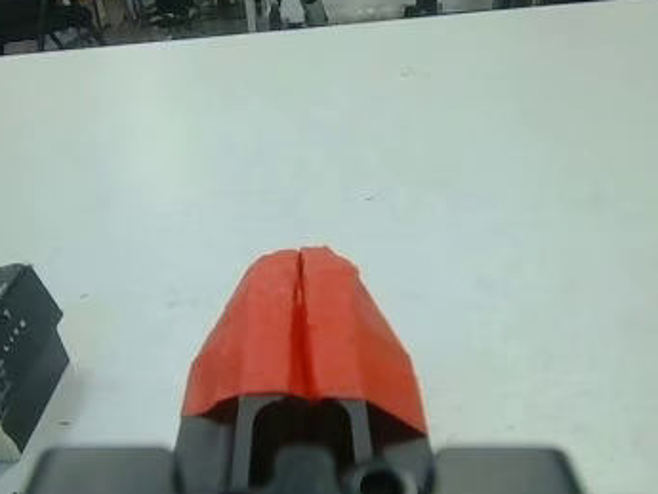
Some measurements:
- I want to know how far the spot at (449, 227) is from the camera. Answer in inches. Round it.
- 11 inches
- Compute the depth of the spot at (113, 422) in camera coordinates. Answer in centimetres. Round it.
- 18 centimetres
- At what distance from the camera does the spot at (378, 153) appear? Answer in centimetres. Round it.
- 37 centimetres
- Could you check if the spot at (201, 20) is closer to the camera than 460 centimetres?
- Yes
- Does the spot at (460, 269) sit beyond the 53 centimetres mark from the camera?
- No
